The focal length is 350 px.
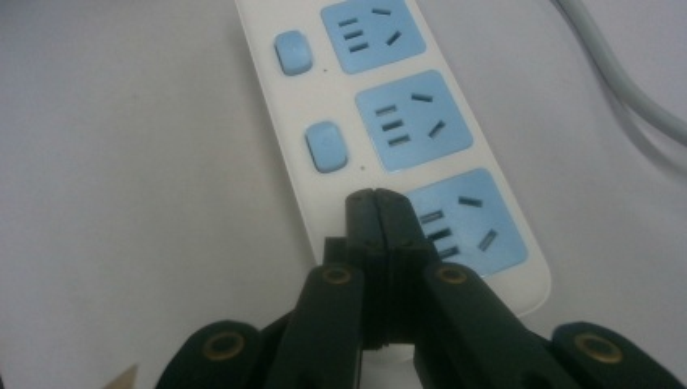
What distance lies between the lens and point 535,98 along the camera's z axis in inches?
6.36

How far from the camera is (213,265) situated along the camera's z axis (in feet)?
0.47

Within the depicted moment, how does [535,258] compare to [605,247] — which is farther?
[605,247]

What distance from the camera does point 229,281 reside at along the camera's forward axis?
5.55 inches

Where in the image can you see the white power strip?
[276, 122]

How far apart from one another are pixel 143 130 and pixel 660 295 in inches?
8.93

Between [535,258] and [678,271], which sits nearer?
[535,258]

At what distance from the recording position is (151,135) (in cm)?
15.9

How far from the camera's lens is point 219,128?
0.16m

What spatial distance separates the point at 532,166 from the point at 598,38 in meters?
0.07

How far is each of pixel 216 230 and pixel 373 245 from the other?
91mm

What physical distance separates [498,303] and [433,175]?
64 mm

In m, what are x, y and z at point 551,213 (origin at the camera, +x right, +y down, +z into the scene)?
(0.087, 0.008, 0.147)

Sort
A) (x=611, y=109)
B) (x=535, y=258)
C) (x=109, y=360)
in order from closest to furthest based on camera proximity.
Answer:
(x=535, y=258), (x=109, y=360), (x=611, y=109)

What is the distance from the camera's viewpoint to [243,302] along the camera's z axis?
0.455ft

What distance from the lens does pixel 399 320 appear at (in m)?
0.08

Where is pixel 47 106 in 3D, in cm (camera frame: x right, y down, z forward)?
(-13.8, -4.1, 16.4)

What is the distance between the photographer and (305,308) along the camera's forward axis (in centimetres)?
6.2
